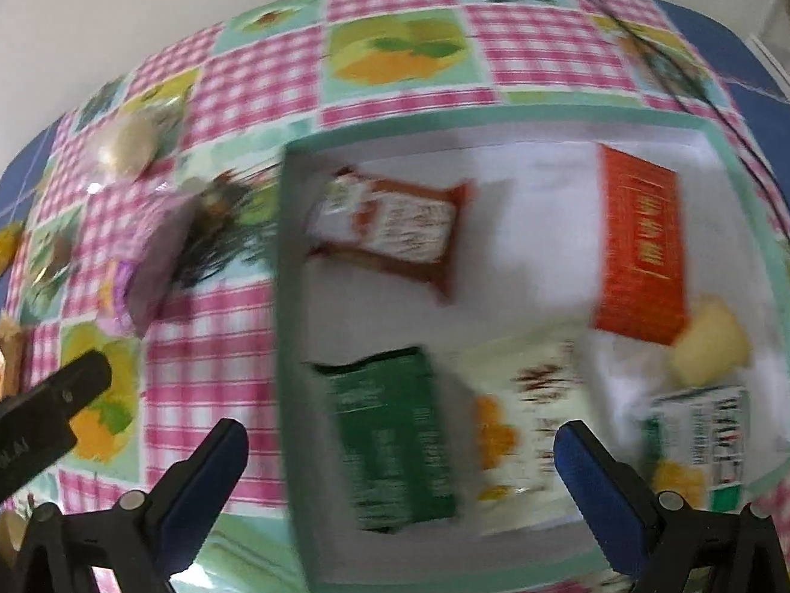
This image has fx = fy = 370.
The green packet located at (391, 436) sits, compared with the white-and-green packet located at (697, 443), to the left in the photo.
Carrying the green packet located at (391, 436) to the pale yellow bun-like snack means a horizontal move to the right in the frame.
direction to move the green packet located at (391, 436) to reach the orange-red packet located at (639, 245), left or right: right
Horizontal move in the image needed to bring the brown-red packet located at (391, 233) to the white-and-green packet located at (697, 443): right.
